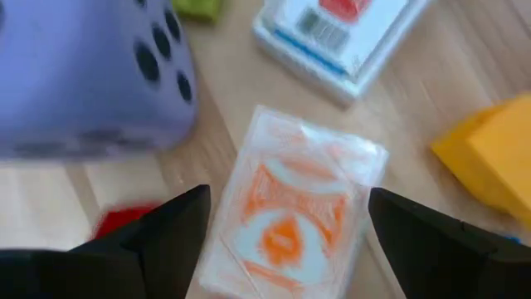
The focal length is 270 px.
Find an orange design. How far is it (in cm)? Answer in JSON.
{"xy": [294, 208], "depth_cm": 12.9}
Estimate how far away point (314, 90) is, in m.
0.149
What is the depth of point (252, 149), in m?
0.134
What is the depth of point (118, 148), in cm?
13.1
